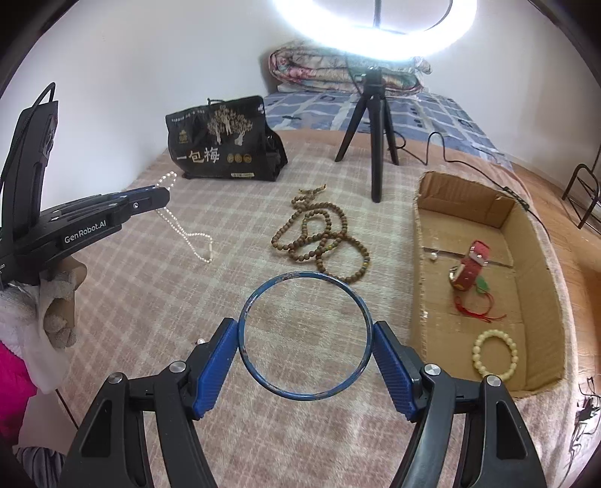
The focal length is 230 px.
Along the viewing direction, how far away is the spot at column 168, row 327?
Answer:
Roughly 225mm
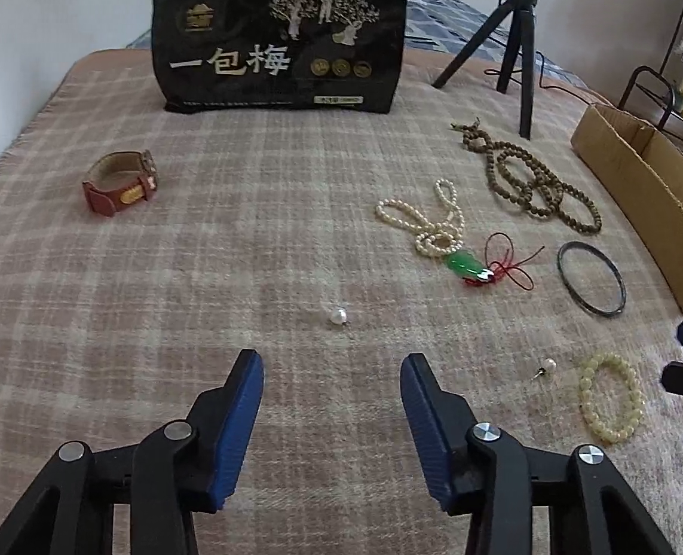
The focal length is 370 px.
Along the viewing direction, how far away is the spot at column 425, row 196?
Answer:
Roughly 265mm
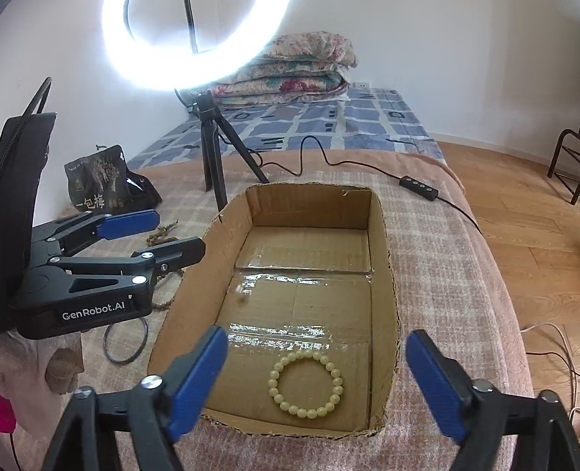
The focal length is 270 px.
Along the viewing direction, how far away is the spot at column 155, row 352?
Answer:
Roughly 167mm
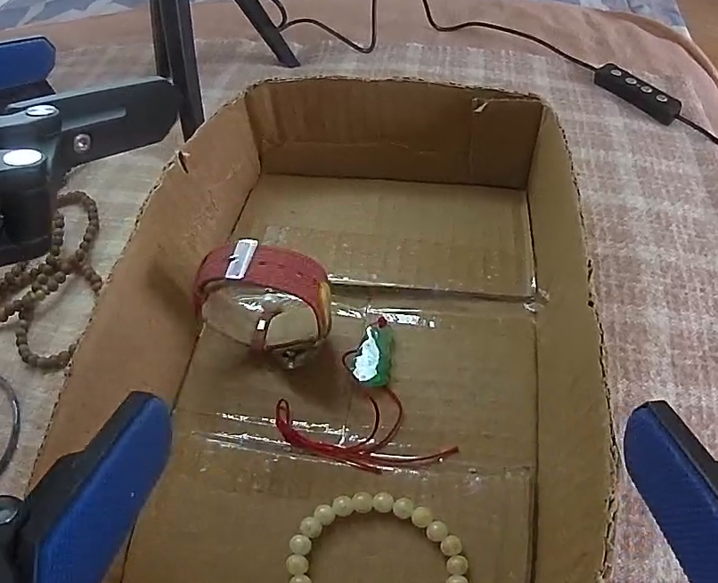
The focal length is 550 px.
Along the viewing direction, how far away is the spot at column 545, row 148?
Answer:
Roughly 247mm
